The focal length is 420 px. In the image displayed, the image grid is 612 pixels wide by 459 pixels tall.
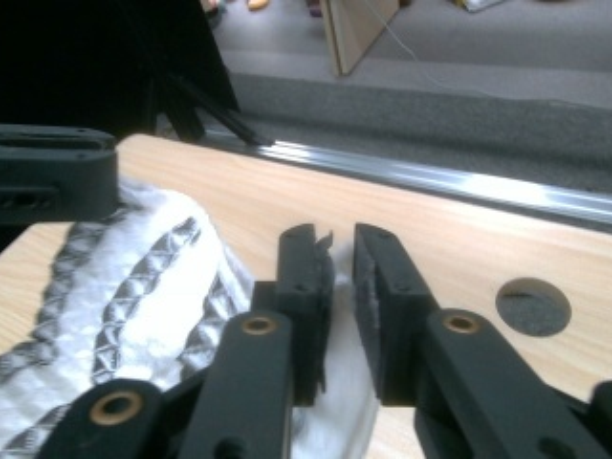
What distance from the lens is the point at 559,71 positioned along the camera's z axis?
1.443 m

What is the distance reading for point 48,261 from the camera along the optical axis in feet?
1.504

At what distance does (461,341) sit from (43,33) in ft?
4.298

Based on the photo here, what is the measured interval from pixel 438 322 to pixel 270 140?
150.0cm

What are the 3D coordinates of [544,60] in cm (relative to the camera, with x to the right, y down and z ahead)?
(85.2, -60.7, 150.3)

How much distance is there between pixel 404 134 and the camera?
1.420 metres

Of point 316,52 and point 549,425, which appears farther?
point 316,52

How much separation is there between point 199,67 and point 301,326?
1454mm

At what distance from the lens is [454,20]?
5.923 feet

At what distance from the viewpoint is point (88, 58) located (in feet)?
3.831

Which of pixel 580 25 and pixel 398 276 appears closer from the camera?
pixel 398 276

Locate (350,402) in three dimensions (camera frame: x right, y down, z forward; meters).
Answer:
(0.011, 0.044, 0.105)

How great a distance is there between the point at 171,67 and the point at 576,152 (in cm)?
128.9

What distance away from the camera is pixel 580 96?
134.3cm

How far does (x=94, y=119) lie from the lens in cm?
123.6

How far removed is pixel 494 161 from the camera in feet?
4.127

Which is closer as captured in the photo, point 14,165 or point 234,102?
point 14,165

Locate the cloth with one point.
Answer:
(129, 295)
